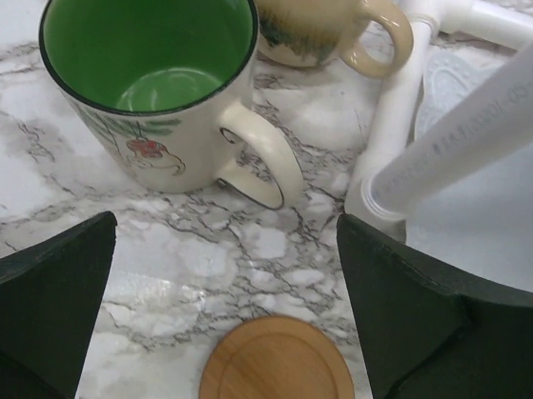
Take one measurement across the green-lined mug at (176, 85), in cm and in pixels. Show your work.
Actual size: about 8.5 cm
Edges: (77, 113), (253, 64)
Apparent size = sqrt((253 - 77)^2 + (113 - 64)^2) = 183 px
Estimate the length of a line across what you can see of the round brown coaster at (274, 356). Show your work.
Actual size: about 7.9 cm
Edges: (210, 357), (341, 357)
Apparent size = 341 - 210 = 131 px
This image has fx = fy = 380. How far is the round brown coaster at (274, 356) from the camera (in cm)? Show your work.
Depth = focal length * actual size / apparent size = 380 * 7.9 / 131 = 22.9 cm
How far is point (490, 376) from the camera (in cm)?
6.2
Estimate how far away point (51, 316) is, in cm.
9.9
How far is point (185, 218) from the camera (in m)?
0.254
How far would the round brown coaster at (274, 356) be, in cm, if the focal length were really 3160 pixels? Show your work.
Depth = focal length * actual size / apparent size = 3160 * 7.9 / 131 = 190.6 cm
